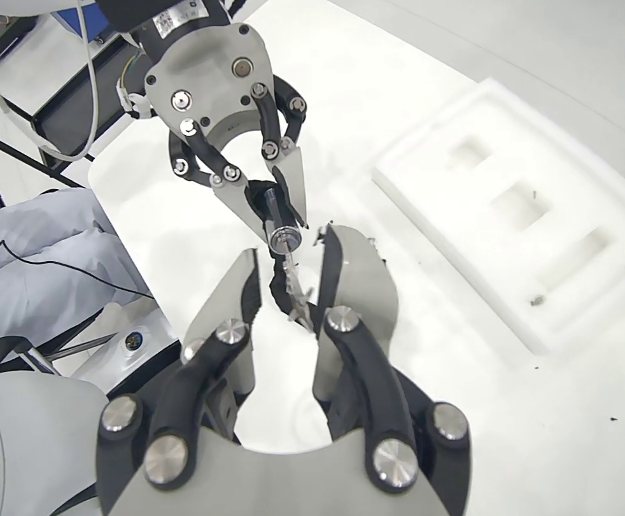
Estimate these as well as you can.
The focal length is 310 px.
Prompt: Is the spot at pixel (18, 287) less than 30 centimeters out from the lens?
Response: no

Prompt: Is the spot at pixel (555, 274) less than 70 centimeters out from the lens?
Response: yes

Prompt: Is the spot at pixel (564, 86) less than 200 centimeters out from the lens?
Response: yes

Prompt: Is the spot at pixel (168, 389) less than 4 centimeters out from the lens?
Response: no

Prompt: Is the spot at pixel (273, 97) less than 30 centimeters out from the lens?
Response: yes

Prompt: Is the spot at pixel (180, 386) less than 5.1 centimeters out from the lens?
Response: no

